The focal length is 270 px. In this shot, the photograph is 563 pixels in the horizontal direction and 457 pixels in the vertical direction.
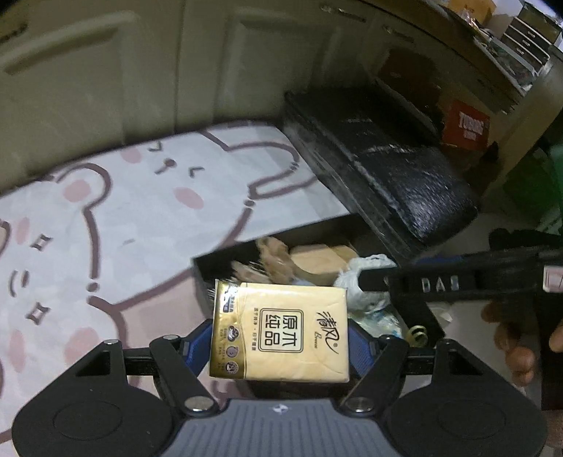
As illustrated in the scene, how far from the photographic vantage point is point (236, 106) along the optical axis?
0.465 meters

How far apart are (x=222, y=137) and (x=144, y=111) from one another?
0.143m

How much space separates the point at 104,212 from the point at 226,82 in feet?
0.935

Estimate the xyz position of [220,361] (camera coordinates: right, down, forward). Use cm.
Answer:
(-2.7, 5.8, 10.9)

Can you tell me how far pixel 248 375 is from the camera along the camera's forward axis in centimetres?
10.7

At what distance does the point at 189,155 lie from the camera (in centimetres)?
39.7

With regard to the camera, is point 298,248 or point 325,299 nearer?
point 325,299

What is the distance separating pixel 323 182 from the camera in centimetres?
41.8

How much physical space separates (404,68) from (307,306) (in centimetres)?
69.1

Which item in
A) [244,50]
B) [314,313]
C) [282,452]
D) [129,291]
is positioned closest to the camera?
[282,452]

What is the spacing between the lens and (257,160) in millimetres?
428

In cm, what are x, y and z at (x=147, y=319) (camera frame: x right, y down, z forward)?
(-13.5, 8.9, 24.0)

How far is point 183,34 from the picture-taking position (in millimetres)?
297

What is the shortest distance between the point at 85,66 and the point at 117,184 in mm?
183

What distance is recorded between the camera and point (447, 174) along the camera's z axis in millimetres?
408

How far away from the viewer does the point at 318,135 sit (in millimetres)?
388

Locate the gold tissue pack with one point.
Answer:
(280, 332)

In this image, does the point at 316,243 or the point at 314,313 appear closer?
the point at 314,313
